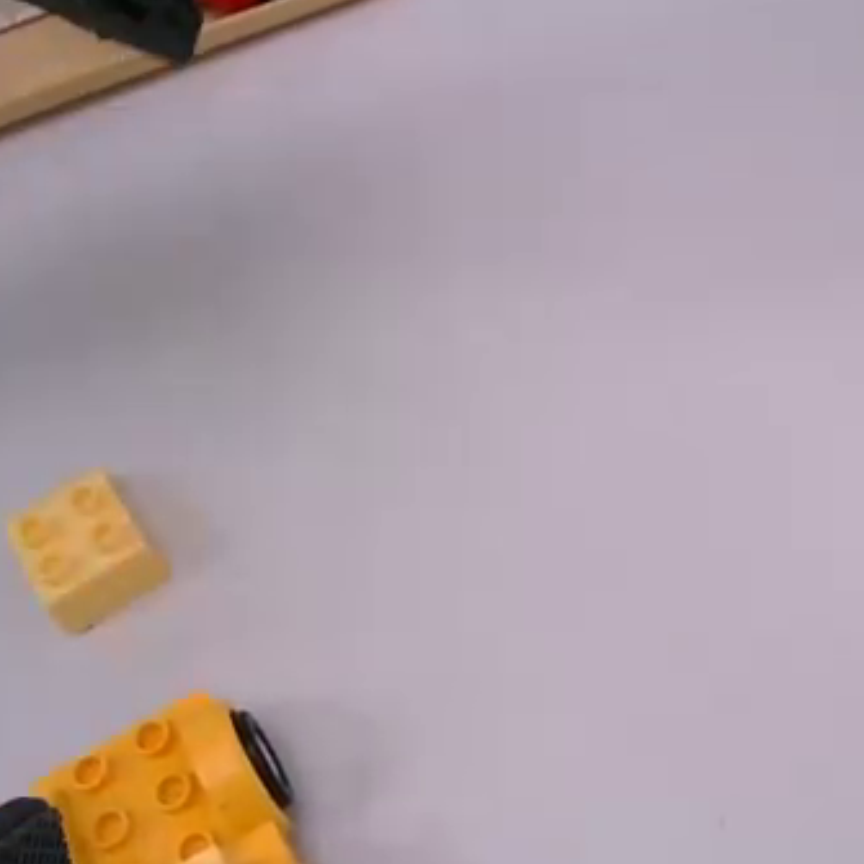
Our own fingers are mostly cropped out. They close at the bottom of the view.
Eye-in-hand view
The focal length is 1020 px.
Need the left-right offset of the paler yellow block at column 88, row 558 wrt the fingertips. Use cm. Left by 13.0 cm
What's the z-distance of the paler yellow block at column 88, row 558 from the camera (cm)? 28.3 cm
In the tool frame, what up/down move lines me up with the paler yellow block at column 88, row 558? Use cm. Down by 7.1 cm
